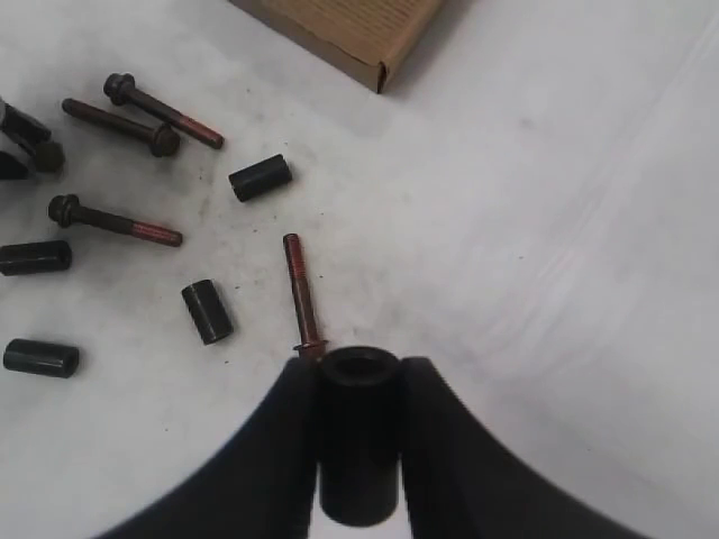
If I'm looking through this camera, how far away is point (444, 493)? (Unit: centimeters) 7.5 cm.
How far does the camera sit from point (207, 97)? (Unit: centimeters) 33.9 cm.
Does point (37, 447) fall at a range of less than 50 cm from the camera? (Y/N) Y.
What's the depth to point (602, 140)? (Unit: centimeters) 33.7 cm.
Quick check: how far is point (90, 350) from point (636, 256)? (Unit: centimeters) 32.0 cm.
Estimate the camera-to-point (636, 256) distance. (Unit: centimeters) 32.7 cm.
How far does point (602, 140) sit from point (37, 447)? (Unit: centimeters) 37.1 cm.
